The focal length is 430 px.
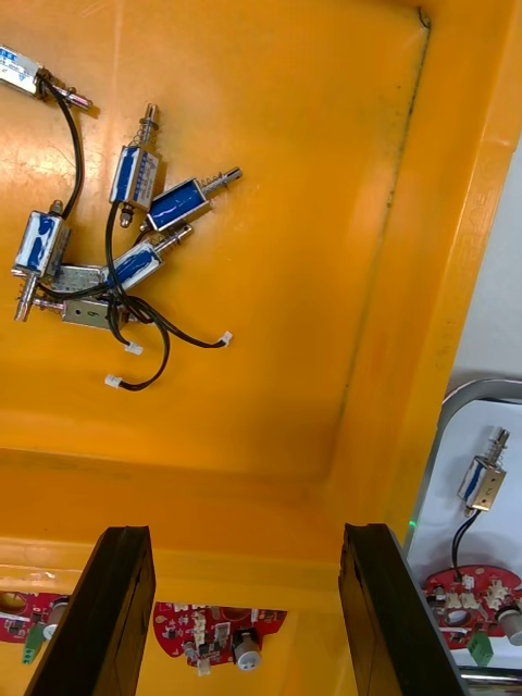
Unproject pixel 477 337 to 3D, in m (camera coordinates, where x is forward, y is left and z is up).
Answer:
(0.258, -0.138, 0.000)

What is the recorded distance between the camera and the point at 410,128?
0.224 meters

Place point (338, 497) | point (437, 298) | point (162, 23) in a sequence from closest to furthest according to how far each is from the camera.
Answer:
point (437, 298)
point (162, 23)
point (338, 497)

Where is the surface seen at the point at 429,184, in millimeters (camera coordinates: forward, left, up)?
(199, -83, 72)

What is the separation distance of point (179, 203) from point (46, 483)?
164 mm

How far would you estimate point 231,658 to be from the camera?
28.7 centimetres

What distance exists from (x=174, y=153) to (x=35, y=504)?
19.1 cm

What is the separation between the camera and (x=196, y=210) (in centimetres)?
21.0

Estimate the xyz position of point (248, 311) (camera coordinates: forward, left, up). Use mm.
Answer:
(241, 1, 15)

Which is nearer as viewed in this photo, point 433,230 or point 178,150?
point 433,230

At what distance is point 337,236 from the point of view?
0.235m

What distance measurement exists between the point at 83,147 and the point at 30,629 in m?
0.294

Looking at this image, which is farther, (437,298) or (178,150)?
(178,150)

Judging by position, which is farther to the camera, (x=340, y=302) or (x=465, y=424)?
(x=465, y=424)

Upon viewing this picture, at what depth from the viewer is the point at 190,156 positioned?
21.9 centimetres

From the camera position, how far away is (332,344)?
250 millimetres

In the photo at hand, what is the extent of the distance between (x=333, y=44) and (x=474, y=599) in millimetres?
349

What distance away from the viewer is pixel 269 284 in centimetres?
23.8

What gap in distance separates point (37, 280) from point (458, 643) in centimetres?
37.2

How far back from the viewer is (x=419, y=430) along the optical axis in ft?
0.635

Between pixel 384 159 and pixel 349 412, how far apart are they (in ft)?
0.468

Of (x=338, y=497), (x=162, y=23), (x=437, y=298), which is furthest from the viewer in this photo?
(x=338, y=497)

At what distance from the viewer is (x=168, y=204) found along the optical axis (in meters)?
0.211
